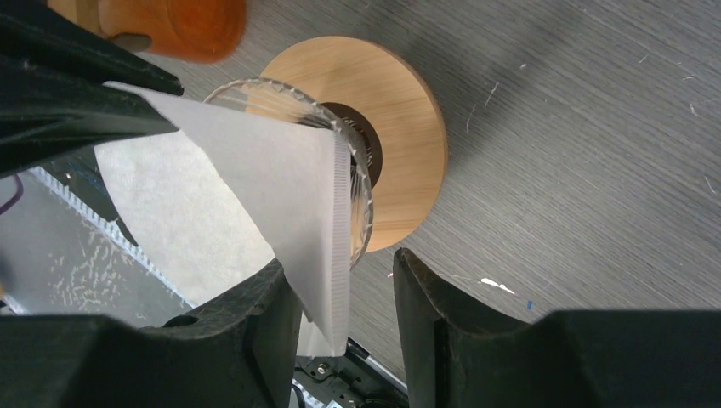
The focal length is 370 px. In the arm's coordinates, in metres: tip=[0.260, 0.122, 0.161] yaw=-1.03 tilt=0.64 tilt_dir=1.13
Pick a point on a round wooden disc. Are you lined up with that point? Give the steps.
Round wooden disc: pixel (349, 72)
Going straight down, the gripper lands at: (348, 253)
Gap right in the image ≈ -0.024 m
Gap up in the image ≈ 0.069 m
Image right, in the arm's axes = (cos(yaw), sin(yaw)) = (cos(-1.03), sin(-1.03)) = (0.515, -0.857)
Image up, in the arm's axes = (-sin(yaw), cos(yaw)) = (0.857, 0.515)
Move = gap right × image right + gap up × image up = -0.024 × (0.515, -0.857) + 0.069 × (0.857, 0.515) = (0.047, 0.056) m
Target = tip + move = (0.260, 0.122) + (0.047, 0.056) = (0.307, 0.178) m
Length of the move = √(0.047² + 0.056²) = 0.073 m
Lined up (within 0.02 m)? 0.073 ≥ 0.02, so no
